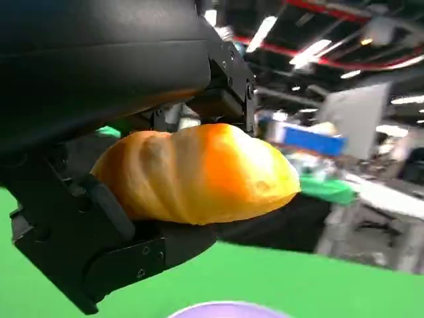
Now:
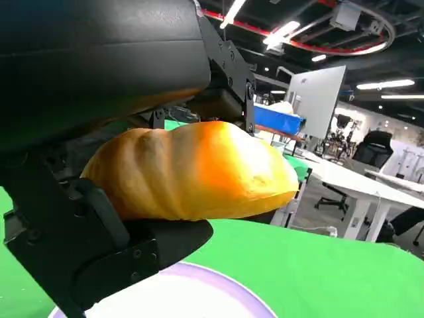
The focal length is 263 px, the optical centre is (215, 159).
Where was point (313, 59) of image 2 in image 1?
[343, 76]
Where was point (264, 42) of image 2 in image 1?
[291, 62]
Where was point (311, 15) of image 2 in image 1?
[340, 33]
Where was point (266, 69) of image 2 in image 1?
[295, 88]
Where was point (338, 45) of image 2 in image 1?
[371, 61]
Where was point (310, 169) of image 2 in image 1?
[357, 194]
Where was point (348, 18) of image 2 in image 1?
[382, 33]
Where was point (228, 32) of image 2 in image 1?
[256, 55]
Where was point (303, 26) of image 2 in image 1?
[331, 44]
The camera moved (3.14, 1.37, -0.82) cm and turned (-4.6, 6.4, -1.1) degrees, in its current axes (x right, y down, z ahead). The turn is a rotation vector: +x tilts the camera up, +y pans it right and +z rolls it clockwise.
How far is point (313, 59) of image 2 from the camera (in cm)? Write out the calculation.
Same point in image 1: (343, 76)
Lens distortion: small
Corrected for the turn = (343, 76) rotated by (4.6, -6.4, 1.1) degrees = (313, 59)
Disparity in x = 313 - 313 = 0 px, too small to triangulate
Estimated depth ≈ 582.5 cm
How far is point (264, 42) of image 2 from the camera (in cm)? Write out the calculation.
Same point in image 1: (291, 62)
Lens distortion: small
Corrected for the turn = (291, 62) rotated by (4.6, -6.4, 1.1) degrees = (264, 41)
Disparity in y = 41 - 42 = -1 px, too small to triangulate
Estimated depth ≈ 563.8 cm
